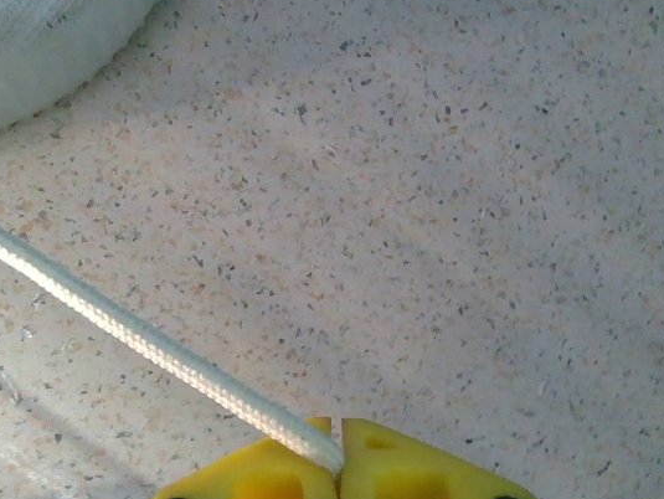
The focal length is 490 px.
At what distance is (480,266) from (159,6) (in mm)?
157

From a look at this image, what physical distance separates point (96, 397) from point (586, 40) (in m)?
0.243

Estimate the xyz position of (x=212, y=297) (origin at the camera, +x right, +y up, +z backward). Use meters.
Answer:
(-0.043, -0.017, -0.176)

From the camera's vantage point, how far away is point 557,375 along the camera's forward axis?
0.651ft

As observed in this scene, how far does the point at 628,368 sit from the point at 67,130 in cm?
24.1

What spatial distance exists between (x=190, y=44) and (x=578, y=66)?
161 millimetres

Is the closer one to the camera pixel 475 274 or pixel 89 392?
pixel 89 392

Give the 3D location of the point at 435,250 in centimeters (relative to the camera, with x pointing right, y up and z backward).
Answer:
(4.1, 0.0, -19.2)

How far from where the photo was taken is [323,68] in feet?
0.619

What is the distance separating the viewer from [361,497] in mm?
64

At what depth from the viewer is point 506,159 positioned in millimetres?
200

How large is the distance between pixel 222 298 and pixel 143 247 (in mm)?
33

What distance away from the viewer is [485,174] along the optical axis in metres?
0.198

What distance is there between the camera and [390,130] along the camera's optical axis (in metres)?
0.192

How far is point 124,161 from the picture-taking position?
0.173m

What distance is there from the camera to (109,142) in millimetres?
173

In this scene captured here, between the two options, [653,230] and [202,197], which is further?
[653,230]

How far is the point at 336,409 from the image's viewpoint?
18.1cm

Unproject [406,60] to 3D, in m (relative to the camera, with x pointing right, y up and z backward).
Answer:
(0.030, 0.075, -0.195)

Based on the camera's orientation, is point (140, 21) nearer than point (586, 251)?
Yes

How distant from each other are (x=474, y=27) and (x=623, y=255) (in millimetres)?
115
